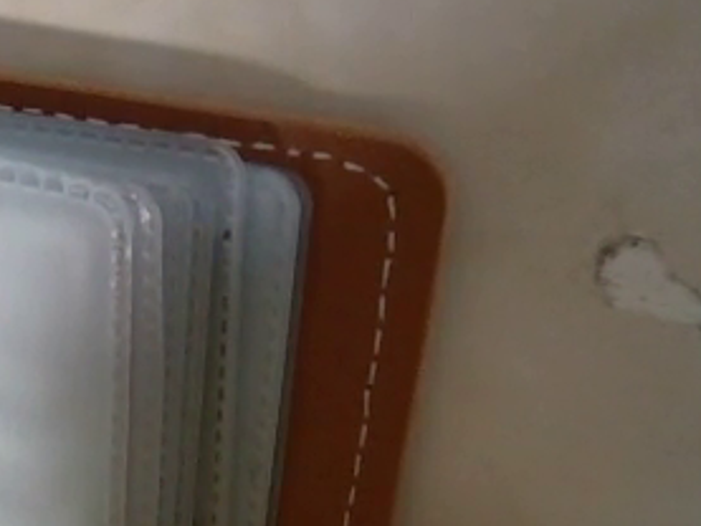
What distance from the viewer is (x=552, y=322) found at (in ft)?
0.28

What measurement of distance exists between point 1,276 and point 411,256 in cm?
3.3

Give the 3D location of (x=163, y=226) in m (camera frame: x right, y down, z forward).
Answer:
(-0.014, -0.003, 0.075)

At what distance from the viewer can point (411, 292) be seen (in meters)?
0.08

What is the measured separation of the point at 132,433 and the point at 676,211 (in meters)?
0.04

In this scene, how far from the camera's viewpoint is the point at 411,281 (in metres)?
0.08

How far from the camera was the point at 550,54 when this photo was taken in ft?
0.25

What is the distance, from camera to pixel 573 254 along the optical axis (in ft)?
0.27

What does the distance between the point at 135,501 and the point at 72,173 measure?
29 millimetres

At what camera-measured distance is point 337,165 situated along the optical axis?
7.8 cm

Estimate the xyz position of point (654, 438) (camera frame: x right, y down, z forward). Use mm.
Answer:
(24, 14, 86)

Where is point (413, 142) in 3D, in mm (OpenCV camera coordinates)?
(5, -10, 81)

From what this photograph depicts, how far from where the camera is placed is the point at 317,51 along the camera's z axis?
0.08 meters

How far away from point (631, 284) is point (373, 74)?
2.6cm

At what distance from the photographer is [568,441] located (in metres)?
0.09

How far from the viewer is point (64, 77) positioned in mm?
86

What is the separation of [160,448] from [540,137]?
0.04 metres
